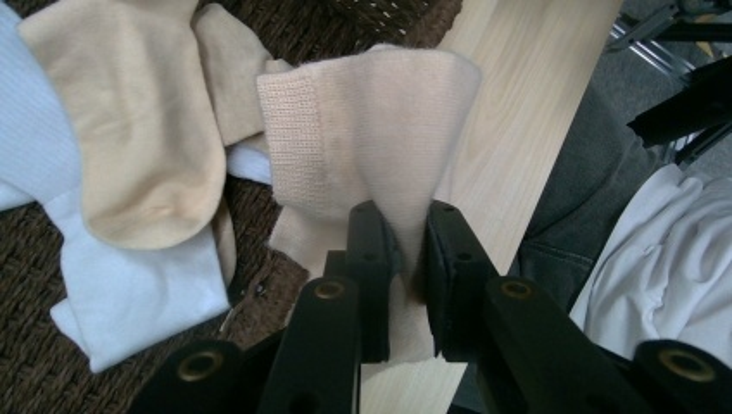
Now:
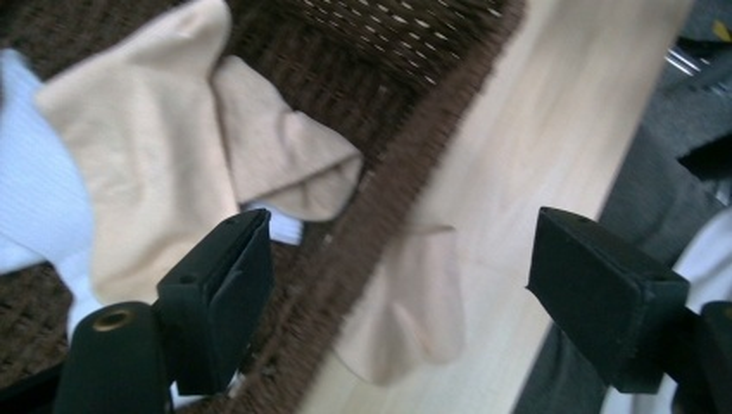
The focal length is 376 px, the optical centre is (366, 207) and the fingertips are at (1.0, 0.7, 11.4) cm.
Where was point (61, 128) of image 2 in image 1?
[46, 63]
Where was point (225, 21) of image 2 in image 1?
out of view
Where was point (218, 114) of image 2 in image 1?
[201, 60]
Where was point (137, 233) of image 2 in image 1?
[126, 171]
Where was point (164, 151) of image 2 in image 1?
[152, 90]
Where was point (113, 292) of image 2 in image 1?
[104, 228]
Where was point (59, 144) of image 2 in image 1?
[43, 80]
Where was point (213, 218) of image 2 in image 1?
[200, 159]
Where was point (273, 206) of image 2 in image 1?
[257, 148]
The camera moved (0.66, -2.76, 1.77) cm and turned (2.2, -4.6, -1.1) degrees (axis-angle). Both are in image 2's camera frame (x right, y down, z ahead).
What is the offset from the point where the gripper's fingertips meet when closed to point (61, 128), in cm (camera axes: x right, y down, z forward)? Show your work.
Match in image 1: (46, 63)
Lens distortion: small
With the camera's turn undone = (46, 63) rotated by (-2.2, 4.6, 1.1) degrees = (101, 82)
Shift in y = 82 - 128 = -46 px
Pixels from centre = 82 - 207 = -125 px
Depth = (focal length * move down - pixels from centre * move ahead) / shift = (376 * (-2.76) - (-125) * 1.77) / (-46) = (-1037.76 - (-221.25)) / (-46) = -816.51 / (-46) = 17.8 cm
Right of the camera: about -14.6 cm
Down from the camera: about -3.8 cm
From the fingertips = (right, down, depth) - fingertips = (-14.6, -3.8, 17.8) - (1.0, 0.7, 11.4) = (-15.6, -4.5, 6.4) cm
Between the fingers? no
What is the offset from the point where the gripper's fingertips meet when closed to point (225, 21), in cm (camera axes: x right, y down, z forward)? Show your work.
Match in image 1: out of view, so can't triangulate
Depth by eye: about 18.9 cm
Right of the camera = (x - centre x) * depth / focal length = (225 - 366) * 18.9 / 376 = -7.1 cm
Down from the camera = (y - centre y) * depth / focal length = (21 - 207) * 18.9 / 376 = -9.3 cm
From the fingertips = (right, down, depth) - fingertips = (-7.1, -9.3, 18.9) - (1.0, 0.7, 11.4) = (-8.1, -10.0, 7.5) cm
Between the fingers? no
